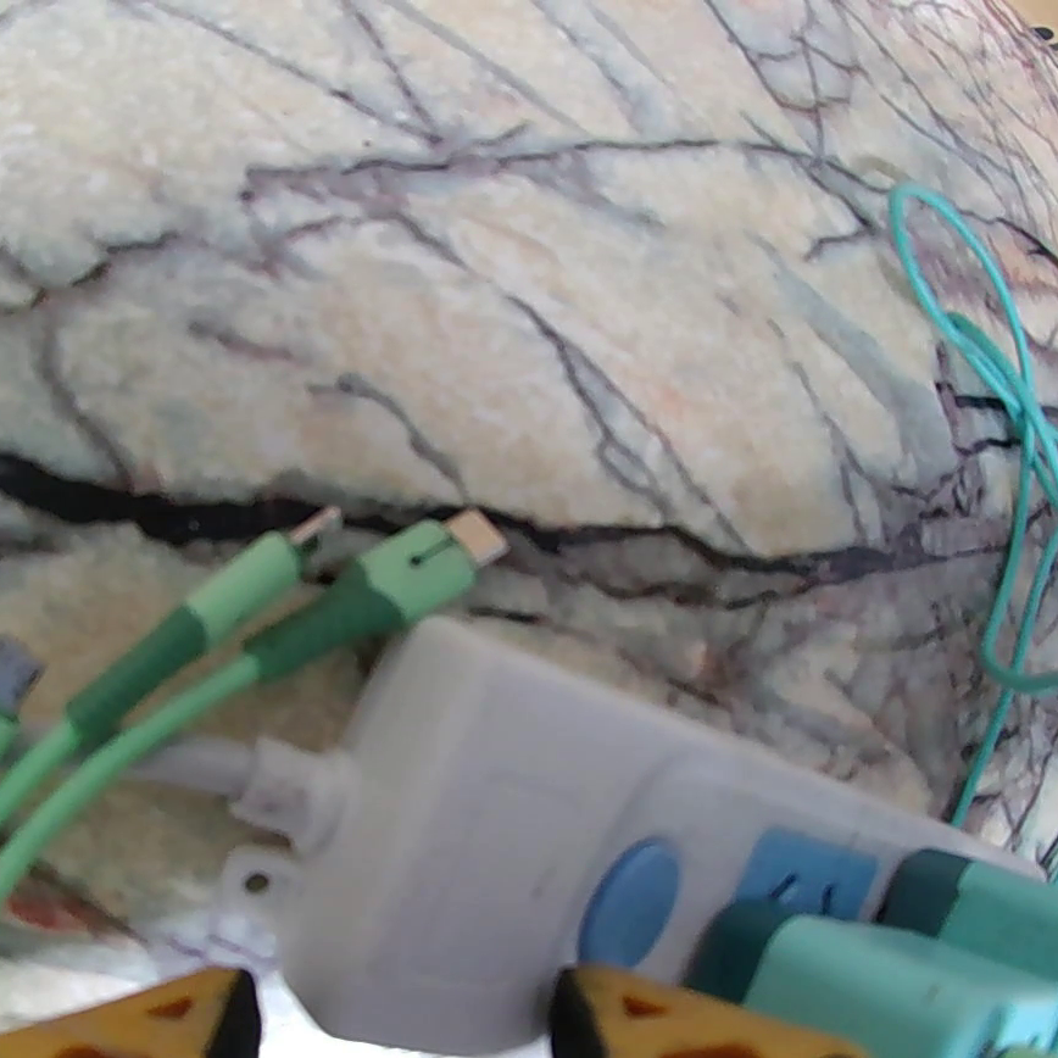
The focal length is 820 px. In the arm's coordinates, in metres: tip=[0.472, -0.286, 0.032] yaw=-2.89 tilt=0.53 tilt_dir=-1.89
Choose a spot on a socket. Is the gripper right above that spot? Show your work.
Socket: pixel (455, 829)
Where the gripper would land: (367, 976)
Error right in the picture ≈ 0.007 m
Error up in the picture ≈ 0.022 m
Picture right, in the arm's axes = (cos(yaw), sin(yaw)) = (cos(-2.89), sin(-2.89)) = (-0.969, -0.249)
Picture up, in the arm's axes = (-sin(yaw), cos(yaw)) = (0.249, -0.969)
Move = error right · picture right + error up · picture up = 0.007 · (-0.969, -0.249) + 0.022 · (0.249, -0.969) = (-0.001, -0.023) m
Target = tip + move = (0.472, -0.286) + (-0.001, -0.023) = (0.471, -0.309) m
Distance to move = √((-0.001)² + (-0.023)²) = 0.023 m
Lined up (within 0.02 m)? 0.023 ≥ 0.02, so no
